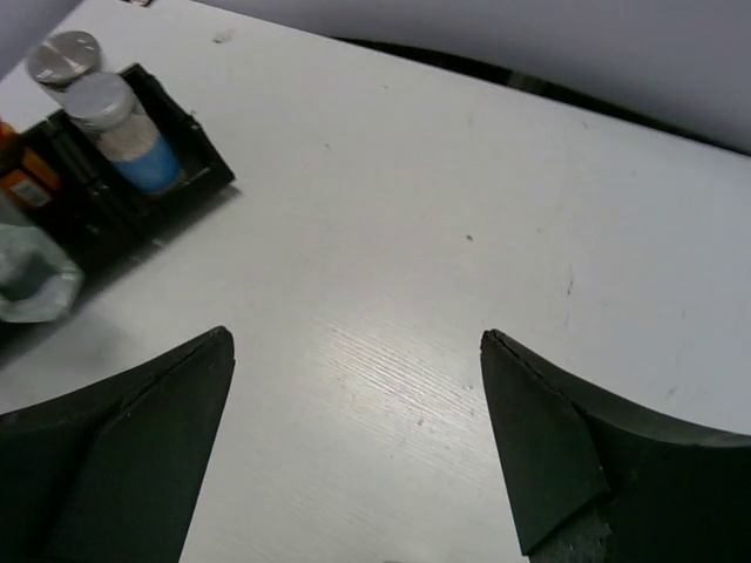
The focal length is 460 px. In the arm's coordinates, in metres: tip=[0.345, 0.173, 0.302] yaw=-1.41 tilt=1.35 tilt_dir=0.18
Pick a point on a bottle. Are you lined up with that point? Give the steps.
Bottle: at (40, 280)
Spot straight below the gripper: (400, 452)
Offset right in the picture: about -0.269 m
Offset up in the picture: about 0.108 m
Picture right, in the arm's axes = (cos(yaw), sin(yaw)) = (cos(-1.41), sin(-1.41)) = (0.160, -0.987)
Picture up, in the arm's axes = (-sin(yaw), cos(yaw)) = (0.987, 0.160)
Move = offset right * picture right + offset up * picture up = -0.269 * (0.160, -0.987) + 0.108 * (0.987, 0.160) = (0.064, 0.283) m
Target = tip + move = (0.345, 0.173) + (0.064, 0.283) = (0.409, 0.456) m
Length of the move = sqrt(0.064^2 + 0.283^2) = 0.290 m
Lined up (within 0.02 m)? 0.290 >= 0.02, so no
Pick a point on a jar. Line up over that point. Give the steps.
Jar: at (102, 106)
Spot straight below the gripper: (400, 452)
Offset right in the picture: about -0.250 m
Offset up in the picture: about 0.271 m
Picture right, in the arm's axes = (cos(yaw), sin(yaw)) = (cos(-1.41), sin(-1.41)) = (0.160, -0.987)
Picture up, in the arm's axes = (-sin(yaw), cos(yaw)) = (0.987, 0.160)
Move = offset right * picture right + offset up * picture up = -0.250 * (0.160, -0.987) + 0.271 * (0.987, 0.160) = (0.227, 0.290) m
Target = tip + move = (0.345, 0.173) + (0.227, 0.290) = (0.572, 0.463) m
Length of the move = sqrt(0.227^2 + 0.290^2) = 0.368 m
Lined up to begin with (within 0.02 m)? 0.368 >= 0.02, so no
